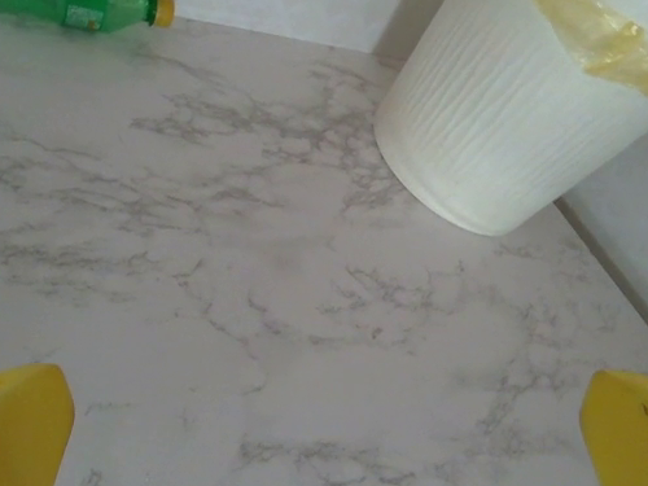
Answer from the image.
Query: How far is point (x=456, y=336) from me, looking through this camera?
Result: ~44.9 cm
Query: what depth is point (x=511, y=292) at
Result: ~52.9 cm
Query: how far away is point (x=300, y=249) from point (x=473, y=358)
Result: ~17.9 cm
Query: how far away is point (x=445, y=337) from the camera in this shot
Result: ~44.0 cm
